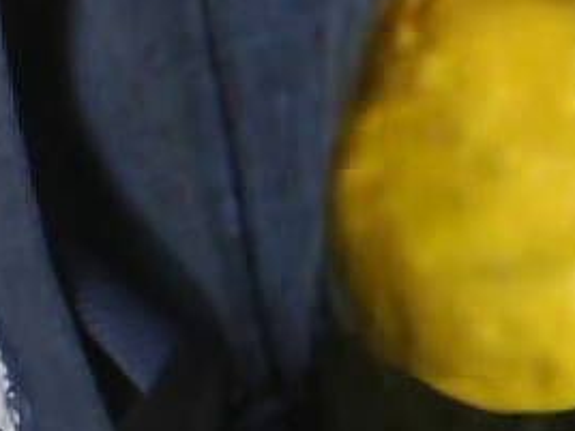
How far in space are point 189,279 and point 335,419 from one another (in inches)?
0.90

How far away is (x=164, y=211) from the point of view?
0.380 ft

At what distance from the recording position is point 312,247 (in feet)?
0.355

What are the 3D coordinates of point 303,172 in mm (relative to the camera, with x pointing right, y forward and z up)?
(2, 107, 4)

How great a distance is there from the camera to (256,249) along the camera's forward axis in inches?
4.15

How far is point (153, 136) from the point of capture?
0.114 meters

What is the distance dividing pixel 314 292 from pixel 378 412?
0.047 ft

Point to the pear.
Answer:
(526,202)

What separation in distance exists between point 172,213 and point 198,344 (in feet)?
0.046

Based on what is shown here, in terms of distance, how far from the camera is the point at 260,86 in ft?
0.345

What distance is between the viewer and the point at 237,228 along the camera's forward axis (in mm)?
106

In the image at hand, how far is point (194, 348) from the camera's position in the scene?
0.112m

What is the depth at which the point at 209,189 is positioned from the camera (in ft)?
0.348

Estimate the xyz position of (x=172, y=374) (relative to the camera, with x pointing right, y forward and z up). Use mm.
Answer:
(-11, 105, -15)
